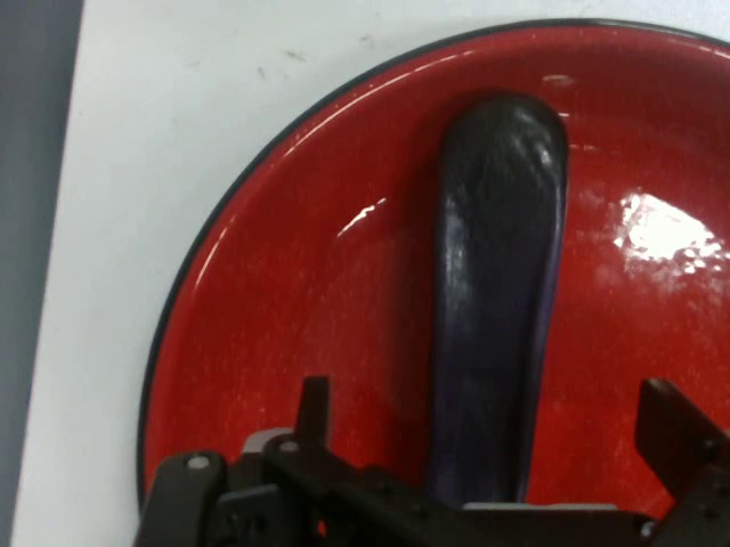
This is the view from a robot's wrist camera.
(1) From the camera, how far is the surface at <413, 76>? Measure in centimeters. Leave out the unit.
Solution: 21.2
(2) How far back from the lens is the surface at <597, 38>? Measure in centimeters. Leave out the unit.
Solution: 20.6
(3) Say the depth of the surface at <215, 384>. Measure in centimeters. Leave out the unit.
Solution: 22.4
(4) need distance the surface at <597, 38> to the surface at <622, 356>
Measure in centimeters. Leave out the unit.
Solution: 9.9
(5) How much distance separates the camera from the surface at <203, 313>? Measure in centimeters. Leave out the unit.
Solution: 21.6
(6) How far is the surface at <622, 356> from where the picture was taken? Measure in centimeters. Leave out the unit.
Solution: 22.3
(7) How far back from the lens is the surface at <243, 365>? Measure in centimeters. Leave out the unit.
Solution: 23.0
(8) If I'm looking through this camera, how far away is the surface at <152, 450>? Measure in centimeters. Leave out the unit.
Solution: 20.8
